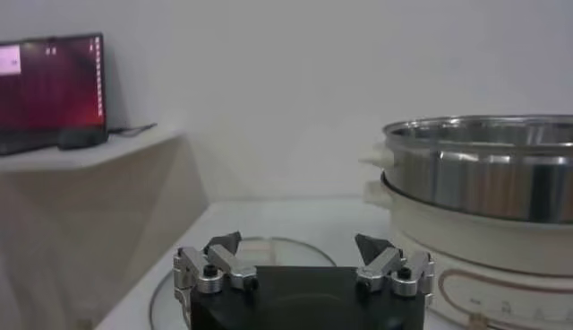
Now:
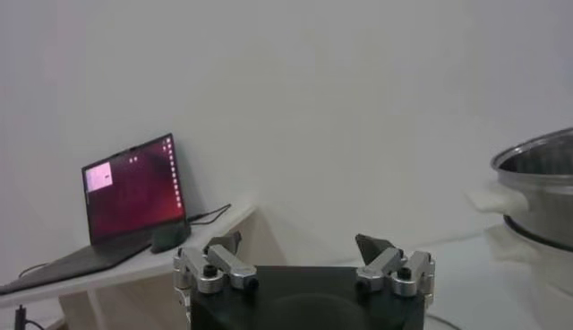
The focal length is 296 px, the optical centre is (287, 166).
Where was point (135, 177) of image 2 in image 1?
[51, 71]
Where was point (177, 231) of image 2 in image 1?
[92, 135]
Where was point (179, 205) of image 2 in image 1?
[100, 113]
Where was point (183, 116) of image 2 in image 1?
[119, 17]
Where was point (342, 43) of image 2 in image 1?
out of view
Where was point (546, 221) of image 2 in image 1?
[402, 174]
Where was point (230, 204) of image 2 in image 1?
[155, 124]
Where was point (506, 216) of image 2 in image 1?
[383, 172]
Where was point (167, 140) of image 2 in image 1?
[96, 40]
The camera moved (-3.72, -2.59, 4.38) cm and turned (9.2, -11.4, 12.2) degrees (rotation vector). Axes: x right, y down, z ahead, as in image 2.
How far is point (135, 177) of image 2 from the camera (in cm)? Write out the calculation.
Same point in image 1: (51, 71)
Lens distortion: small
Corrected for the turn = (51, 71) rotated by (-9.2, 11.4, -12.2) degrees = (131, 168)
Parallax in y = 168 - 177 = -9 px, too small to triangulate
Estimated depth ≈ 87.0 cm
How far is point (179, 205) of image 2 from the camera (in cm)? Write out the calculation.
Same point in image 1: (100, 113)
Lens distortion: small
Corrected for the turn = (100, 113) rotated by (-9.2, 11.4, -12.2) degrees = (173, 194)
Parallax in y = 194 - 205 = -11 px
Pixels from centre = 194 - 166 = 28 px
Depth = (focal length × move down - pixels from centre × move ahead) / parallax = (296 × (-2.59) - 28 × 4.38) / (-11) = (-766.64 - 122.64) / (-11) = -889.28 / (-11) = 80.8 cm
